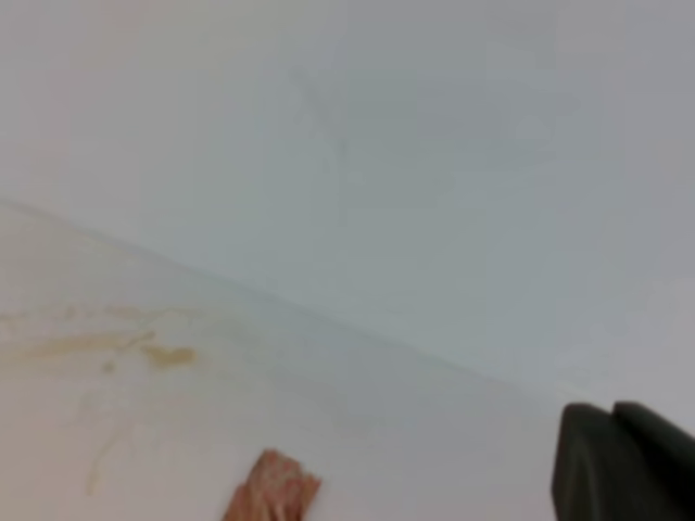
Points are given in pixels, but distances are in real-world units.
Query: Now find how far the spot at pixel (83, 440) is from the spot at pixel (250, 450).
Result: approx. 12.9 centimeters
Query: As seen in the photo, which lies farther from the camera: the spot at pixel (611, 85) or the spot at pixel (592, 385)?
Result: the spot at pixel (592, 385)
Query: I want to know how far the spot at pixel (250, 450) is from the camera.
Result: approx. 54.2 centimeters
